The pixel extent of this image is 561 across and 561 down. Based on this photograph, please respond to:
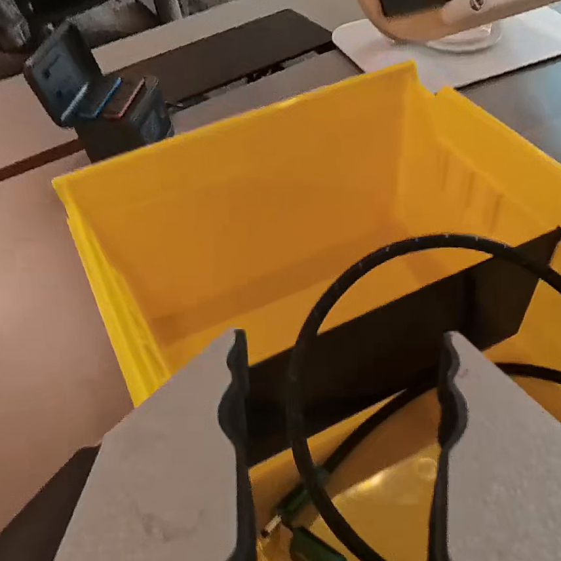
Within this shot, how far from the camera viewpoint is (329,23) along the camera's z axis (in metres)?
0.64

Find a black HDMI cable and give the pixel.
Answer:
[389,252]

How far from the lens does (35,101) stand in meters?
0.59

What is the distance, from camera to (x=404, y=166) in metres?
0.36

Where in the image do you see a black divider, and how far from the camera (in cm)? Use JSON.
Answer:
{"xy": [397, 346], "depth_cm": 25.3}

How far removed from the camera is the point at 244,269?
0.36 metres

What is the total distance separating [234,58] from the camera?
0.61 metres

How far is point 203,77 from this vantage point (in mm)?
585

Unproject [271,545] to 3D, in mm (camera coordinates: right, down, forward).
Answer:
(-3, 128, 235)

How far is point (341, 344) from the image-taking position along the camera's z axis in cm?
23.1

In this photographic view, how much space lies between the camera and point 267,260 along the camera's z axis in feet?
1.19
